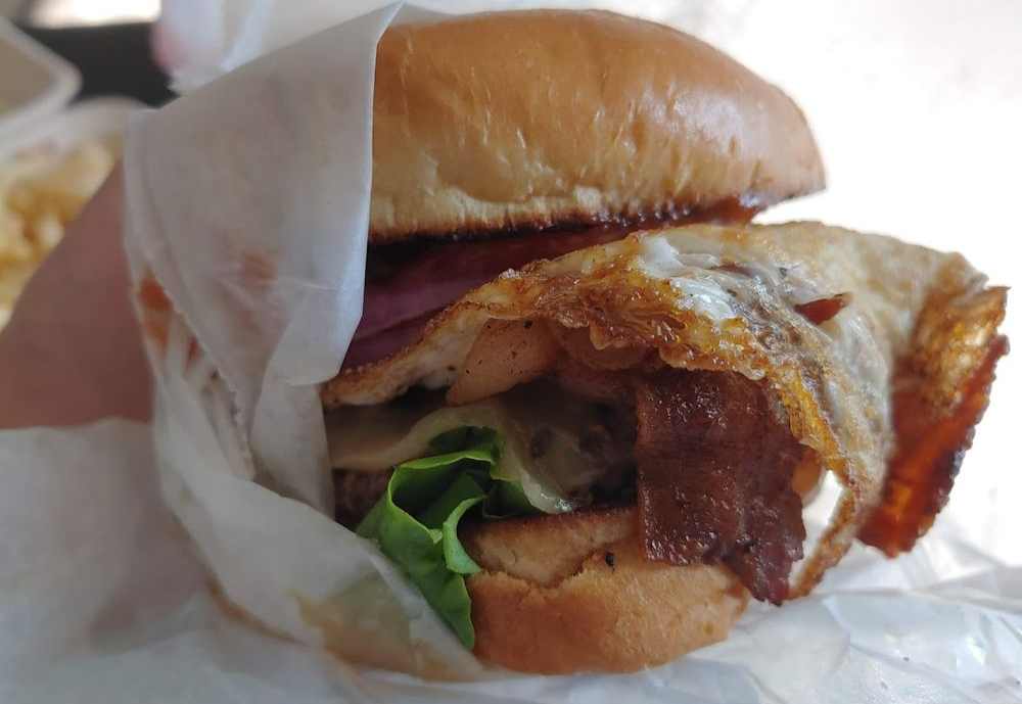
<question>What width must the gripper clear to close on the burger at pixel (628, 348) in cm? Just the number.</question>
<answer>11.6</answer>
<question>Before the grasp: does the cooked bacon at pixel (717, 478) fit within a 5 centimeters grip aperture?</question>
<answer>yep</answer>
